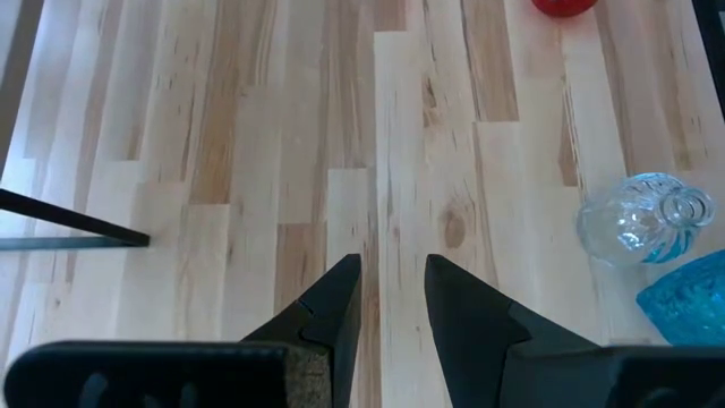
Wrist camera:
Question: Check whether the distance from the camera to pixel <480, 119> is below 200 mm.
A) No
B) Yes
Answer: A

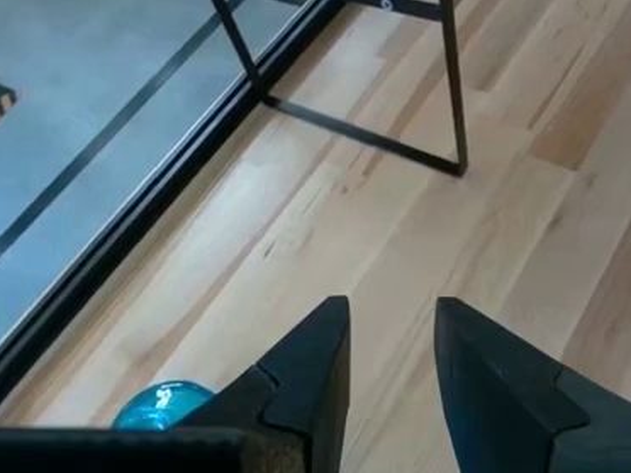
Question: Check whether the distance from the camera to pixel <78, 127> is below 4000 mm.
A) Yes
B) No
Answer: A

